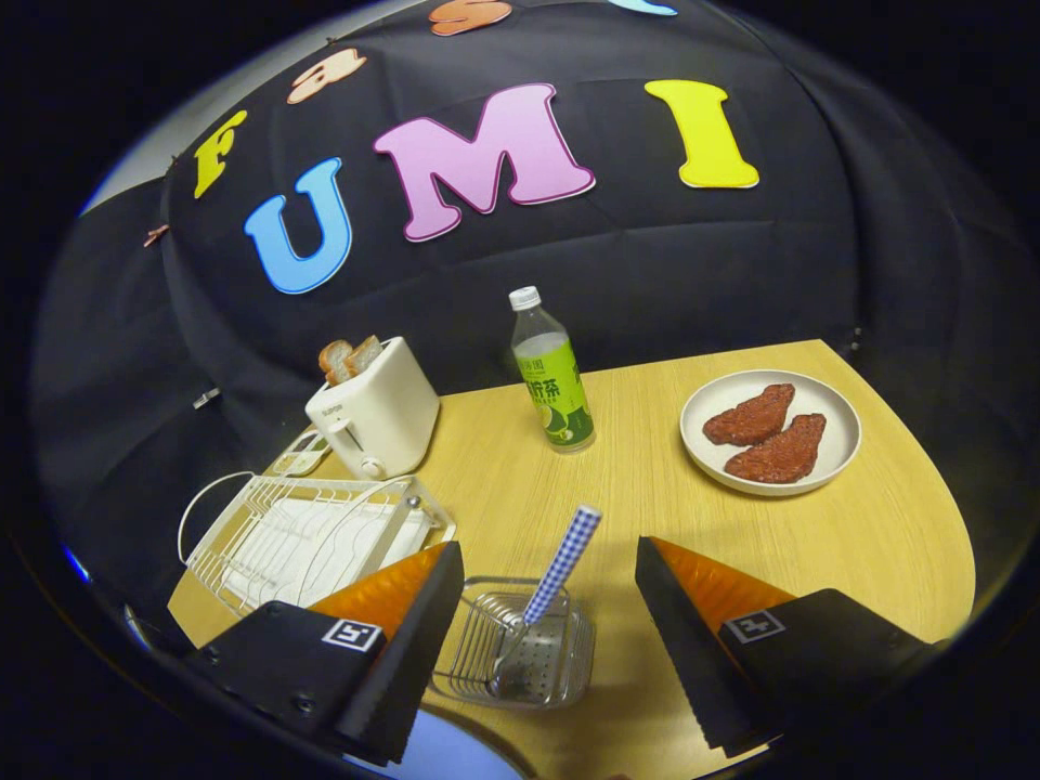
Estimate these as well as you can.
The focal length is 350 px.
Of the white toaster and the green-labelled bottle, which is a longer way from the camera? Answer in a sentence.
In this photo, of the white toaster and the green-labelled bottle, the more distant one is the white toaster.

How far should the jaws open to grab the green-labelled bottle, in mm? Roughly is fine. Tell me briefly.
For the green-labelled bottle, the width is 56 millimetres.

